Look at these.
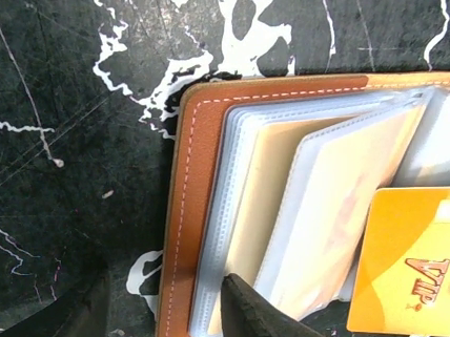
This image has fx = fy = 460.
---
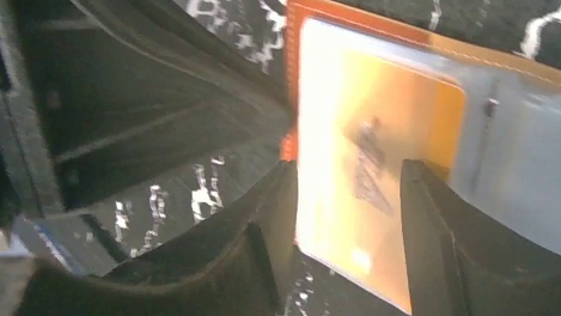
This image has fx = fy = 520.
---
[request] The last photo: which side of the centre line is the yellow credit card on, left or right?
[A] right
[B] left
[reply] A
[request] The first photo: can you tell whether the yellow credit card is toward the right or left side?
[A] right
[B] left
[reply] A
